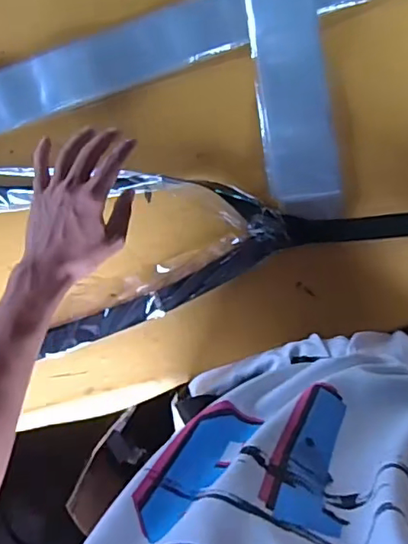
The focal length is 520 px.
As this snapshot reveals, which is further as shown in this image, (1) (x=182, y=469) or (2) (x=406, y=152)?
(2) (x=406, y=152)

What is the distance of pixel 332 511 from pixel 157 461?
0.334 ft

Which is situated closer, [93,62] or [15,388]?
[15,388]

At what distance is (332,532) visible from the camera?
0.287 meters

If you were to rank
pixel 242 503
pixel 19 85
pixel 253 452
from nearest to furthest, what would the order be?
pixel 242 503 < pixel 253 452 < pixel 19 85

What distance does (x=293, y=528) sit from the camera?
27.6 cm

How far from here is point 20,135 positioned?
55.5 cm

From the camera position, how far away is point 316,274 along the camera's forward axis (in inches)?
22.84

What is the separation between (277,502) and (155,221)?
1.115 ft

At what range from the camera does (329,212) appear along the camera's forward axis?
1.891ft

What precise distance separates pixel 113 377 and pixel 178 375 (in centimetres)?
7.1

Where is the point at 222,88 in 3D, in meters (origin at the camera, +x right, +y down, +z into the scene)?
(0.020, -0.203, 0.562)

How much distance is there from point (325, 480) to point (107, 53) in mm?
459

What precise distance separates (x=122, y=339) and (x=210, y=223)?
0.158 m

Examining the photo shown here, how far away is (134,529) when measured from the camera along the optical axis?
0.967 ft

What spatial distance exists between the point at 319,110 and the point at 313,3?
0.391 ft

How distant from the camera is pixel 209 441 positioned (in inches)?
14.49

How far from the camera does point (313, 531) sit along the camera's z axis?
282 mm

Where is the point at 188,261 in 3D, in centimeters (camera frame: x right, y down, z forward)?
(-1.8, -1.3, 57.7)

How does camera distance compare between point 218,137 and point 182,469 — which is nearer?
point 182,469

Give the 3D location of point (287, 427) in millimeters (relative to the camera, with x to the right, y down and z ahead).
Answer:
(49, 93, 344)

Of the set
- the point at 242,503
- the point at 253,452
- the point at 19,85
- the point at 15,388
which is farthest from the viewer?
the point at 19,85

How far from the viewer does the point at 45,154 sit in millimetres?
498
